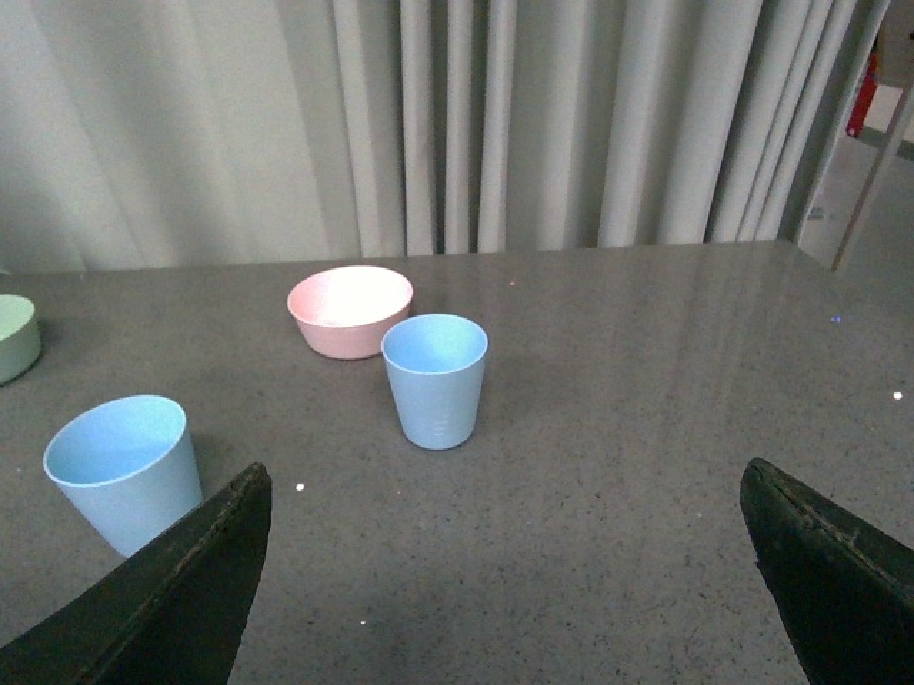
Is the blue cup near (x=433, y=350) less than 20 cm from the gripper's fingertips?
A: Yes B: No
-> B
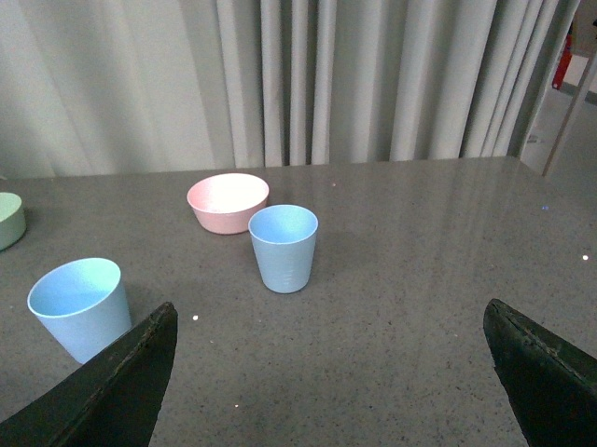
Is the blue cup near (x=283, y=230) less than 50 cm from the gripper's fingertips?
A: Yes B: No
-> A
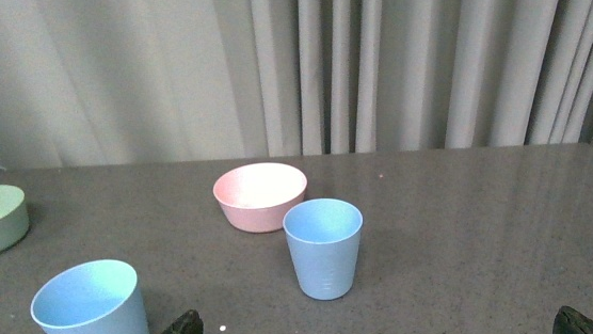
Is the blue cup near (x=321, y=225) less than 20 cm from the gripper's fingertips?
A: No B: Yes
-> A
